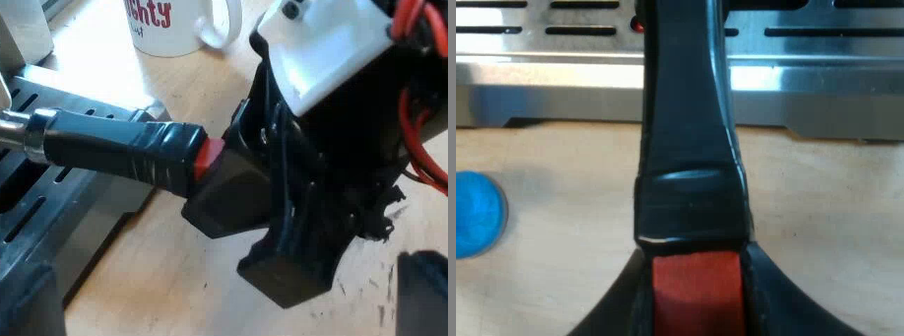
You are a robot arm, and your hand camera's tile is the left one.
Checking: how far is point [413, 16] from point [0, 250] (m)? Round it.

Best guess: 0.27 meters.

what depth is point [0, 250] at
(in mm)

Looks like 335 millimeters.

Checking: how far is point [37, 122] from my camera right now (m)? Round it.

0.27 meters or so.

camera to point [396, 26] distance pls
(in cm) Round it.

Its depth is about 15 centimeters.

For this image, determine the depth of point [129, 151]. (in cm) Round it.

About 26 centimeters.

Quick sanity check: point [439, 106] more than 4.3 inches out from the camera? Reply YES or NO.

YES

